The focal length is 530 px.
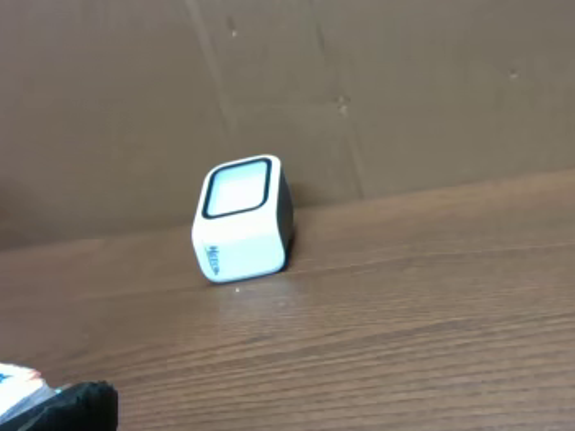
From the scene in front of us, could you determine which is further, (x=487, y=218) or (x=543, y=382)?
(x=487, y=218)

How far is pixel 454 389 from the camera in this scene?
32.9 cm

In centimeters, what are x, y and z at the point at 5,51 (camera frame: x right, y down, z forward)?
(-34.9, -20.6, 72.9)

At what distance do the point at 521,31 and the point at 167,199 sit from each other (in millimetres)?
493

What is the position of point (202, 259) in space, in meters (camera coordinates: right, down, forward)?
(-0.082, 0.044, 0.551)

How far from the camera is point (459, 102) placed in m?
0.561

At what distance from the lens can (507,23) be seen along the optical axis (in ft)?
1.670

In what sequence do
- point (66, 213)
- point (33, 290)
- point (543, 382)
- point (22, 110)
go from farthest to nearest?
point (66, 213) → point (22, 110) → point (33, 290) → point (543, 382)

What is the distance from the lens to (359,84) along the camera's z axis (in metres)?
0.591

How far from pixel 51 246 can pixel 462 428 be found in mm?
702

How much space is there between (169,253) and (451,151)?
36.1 cm

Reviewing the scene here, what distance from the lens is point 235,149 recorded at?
68.4cm

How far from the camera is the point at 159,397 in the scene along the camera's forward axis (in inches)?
16.70

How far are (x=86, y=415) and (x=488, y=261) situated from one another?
40.7 cm

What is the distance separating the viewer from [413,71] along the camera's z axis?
564 millimetres

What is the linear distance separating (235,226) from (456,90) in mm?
275

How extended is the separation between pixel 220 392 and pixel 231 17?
404 millimetres

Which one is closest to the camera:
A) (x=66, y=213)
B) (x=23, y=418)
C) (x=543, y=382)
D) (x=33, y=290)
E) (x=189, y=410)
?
(x=23, y=418)

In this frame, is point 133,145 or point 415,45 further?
point 133,145

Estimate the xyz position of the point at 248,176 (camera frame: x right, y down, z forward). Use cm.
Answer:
(-3.9, -4.2, 58.2)

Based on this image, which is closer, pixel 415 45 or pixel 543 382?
pixel 543 382

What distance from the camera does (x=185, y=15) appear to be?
24.53 inches

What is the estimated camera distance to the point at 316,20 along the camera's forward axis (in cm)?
57.5
